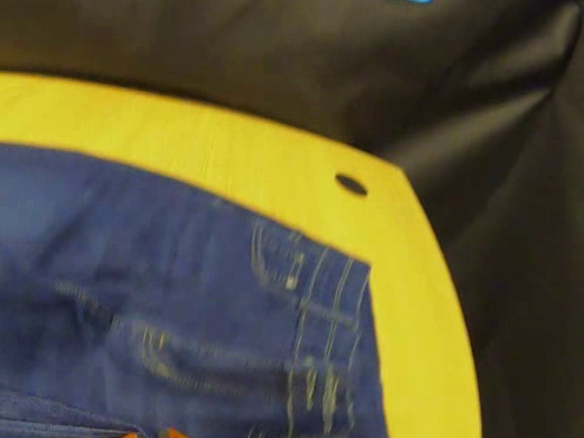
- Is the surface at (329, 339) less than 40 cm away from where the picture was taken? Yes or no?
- Yes.
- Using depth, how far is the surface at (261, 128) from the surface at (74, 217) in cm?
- ~33.8 cm.
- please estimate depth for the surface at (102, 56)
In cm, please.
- ~44.6 cm.
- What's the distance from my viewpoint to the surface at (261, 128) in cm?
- ~54.3 cm.
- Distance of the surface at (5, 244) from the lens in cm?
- ~21.8 cm.
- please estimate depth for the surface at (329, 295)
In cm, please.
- ~31.5 cm.
